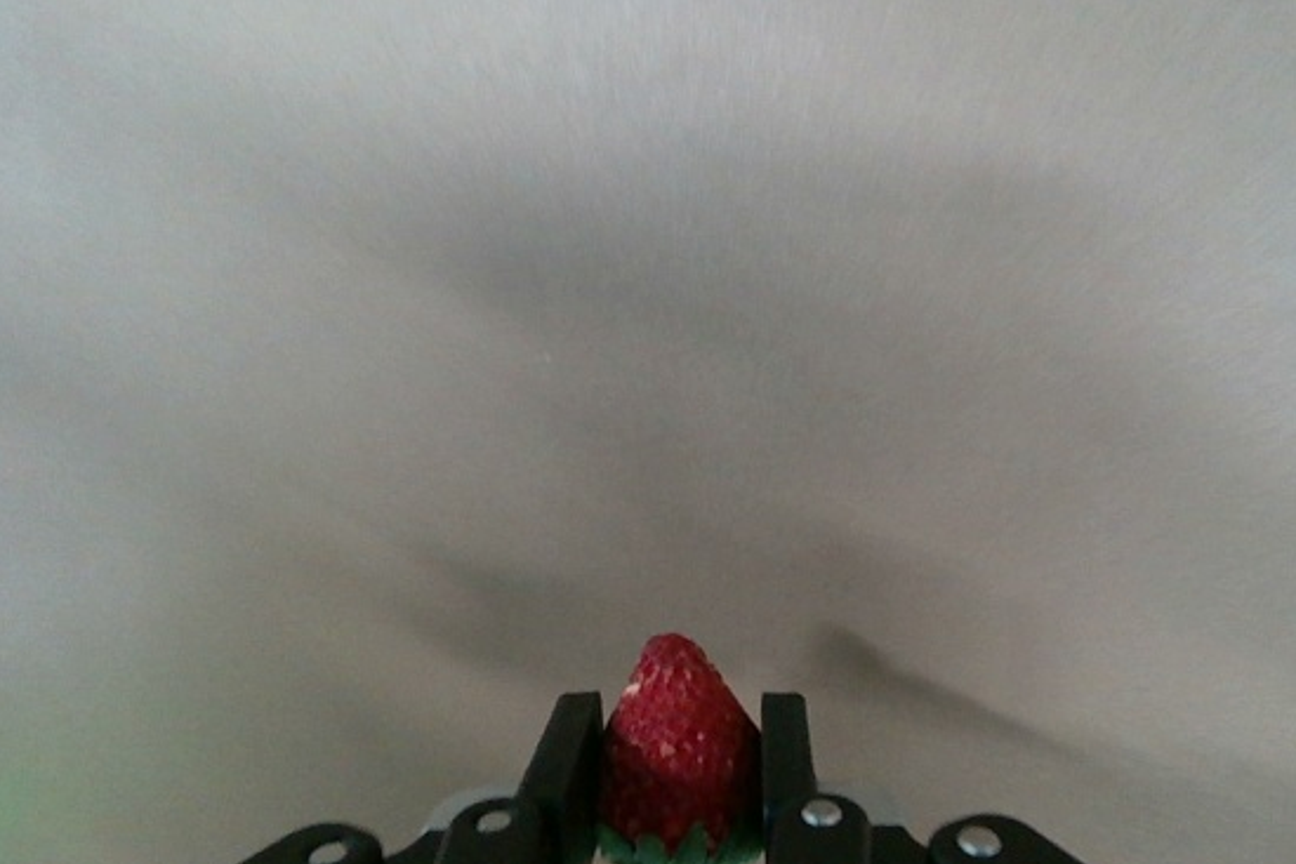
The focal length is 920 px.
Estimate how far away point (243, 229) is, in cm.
23.0
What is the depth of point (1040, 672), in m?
0.174
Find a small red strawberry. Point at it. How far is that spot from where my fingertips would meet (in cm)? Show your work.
Where the fingertips would meet: pixel (681, 745), depth ≈ 16.4 cm
Small red strawberry: pixel (679, 749), depth ≈ 13.7 cm
Forward = object depth - fingertip depth = 13.7 - 16.4 = -2.7 cm
Right of the fingertips ≈ 0.2 cm
Down from the fingertips ≈ -0.9 cm
Total distance = √(forward² + right² + down²) = √((-2.7)² + 0.2² + (-0.9)²) = 2.9 cm
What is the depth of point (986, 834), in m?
0.108
